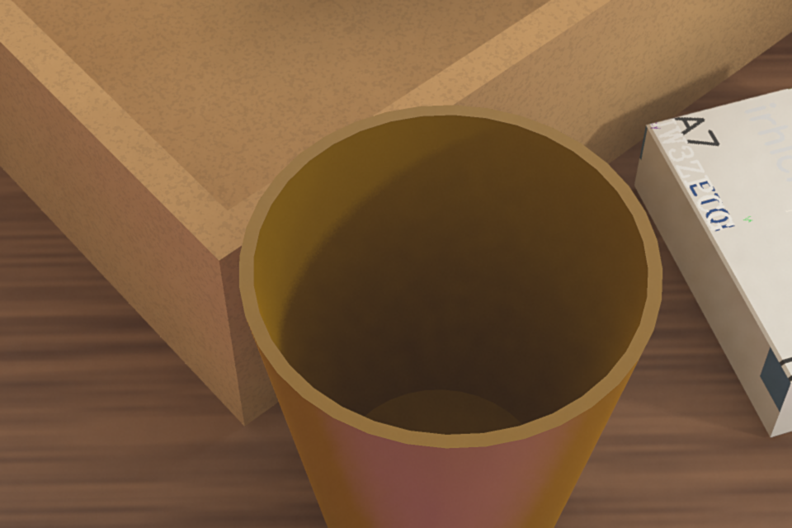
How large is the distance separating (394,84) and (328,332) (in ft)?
0.424

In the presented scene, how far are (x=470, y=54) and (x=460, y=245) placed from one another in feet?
0.168

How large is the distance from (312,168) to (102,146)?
6.3 cm

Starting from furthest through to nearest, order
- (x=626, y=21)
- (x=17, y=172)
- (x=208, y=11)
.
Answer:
1. (x=208, y=11)
2. (x=17, y=172)
3. (x=626, y=21)

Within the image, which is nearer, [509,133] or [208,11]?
[509,133]

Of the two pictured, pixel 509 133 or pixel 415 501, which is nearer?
pixel 415 501

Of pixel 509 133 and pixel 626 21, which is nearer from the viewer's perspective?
pixel 509 133

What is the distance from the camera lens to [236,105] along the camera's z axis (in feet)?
1.590

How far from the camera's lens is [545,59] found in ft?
1.333

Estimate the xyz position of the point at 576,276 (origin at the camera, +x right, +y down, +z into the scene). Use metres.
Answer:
(0.042, 0.003, 0.367)

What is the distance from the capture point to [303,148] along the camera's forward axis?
18.67 inches

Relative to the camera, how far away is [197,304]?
0.393 metres

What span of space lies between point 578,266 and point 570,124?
85mm

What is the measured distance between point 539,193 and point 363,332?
63 mm

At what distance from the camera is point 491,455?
0.308 meters

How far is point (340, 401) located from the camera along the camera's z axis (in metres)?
0.403

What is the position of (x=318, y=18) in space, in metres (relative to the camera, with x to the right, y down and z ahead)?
(-0.025, -0.079, 0.507)

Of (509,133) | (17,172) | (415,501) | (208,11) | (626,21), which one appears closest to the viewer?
(415,501)

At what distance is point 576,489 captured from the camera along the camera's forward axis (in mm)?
410

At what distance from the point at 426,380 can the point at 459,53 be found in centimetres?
12.6

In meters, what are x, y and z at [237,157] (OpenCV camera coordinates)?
(-0.048, -0.032, 0.472)

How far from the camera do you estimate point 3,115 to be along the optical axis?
439 millimetres

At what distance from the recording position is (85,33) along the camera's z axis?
0.503m
